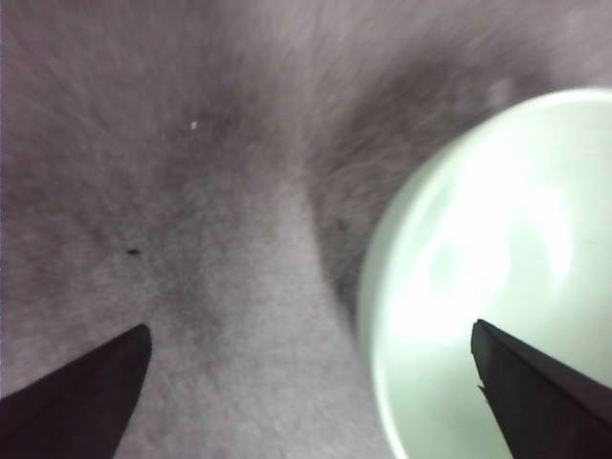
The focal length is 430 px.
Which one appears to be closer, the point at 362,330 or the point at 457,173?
the point at 362,330

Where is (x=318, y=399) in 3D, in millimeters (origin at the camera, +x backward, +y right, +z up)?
(-169, 2, -66)

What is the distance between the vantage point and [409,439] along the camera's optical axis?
129mm

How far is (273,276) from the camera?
16.0cm

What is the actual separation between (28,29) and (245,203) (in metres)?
0.085

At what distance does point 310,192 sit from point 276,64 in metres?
0.047

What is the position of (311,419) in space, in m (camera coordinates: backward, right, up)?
(-0.169, -0.001, -0.074)

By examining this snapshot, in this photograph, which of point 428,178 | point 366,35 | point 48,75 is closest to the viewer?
point 428,178

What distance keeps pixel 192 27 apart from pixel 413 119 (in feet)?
0.283

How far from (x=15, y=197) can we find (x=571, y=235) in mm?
203

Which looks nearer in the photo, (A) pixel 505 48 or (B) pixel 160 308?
(B) pixel 160 308

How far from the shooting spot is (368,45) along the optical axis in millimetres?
162

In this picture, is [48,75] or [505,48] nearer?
[48,75]

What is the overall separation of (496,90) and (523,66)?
0.016 meters

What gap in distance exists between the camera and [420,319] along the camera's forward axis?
6.74 inches

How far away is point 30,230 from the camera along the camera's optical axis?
0.139 metres

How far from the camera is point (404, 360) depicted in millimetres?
160

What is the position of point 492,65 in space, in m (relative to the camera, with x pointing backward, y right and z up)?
(-0.176, 0.072, 0.066)

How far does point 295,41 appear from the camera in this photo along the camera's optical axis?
0.155 meters

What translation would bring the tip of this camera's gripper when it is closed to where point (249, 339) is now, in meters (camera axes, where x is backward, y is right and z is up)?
(-0.037, -0.025, -0.011)

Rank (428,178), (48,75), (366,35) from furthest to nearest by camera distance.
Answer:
(366,35) > (48,75) > (428,178)

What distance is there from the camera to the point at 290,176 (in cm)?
15.9

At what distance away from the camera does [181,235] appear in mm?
151

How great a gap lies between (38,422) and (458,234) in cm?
14.8

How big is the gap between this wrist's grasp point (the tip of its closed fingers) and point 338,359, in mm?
52

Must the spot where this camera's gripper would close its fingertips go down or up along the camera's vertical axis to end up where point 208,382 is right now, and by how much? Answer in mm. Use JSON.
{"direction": "down", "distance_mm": 26}

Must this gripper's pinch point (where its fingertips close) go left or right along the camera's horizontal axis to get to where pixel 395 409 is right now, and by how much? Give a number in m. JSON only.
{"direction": "right", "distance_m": 0.024}
